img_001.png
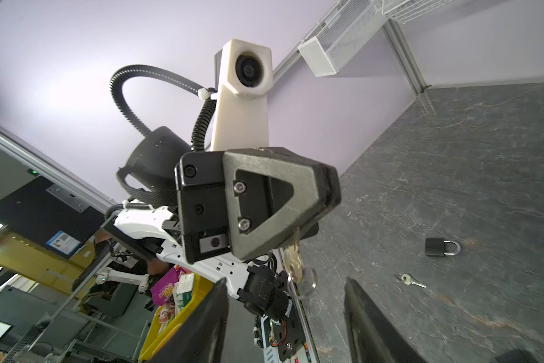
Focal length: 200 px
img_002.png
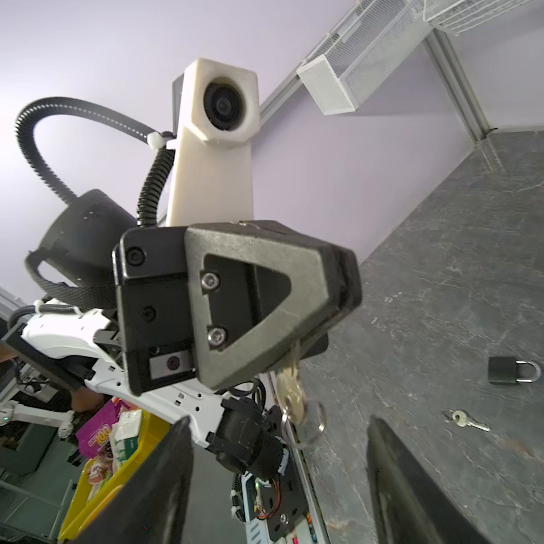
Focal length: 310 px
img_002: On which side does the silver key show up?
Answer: right
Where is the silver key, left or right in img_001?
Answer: right
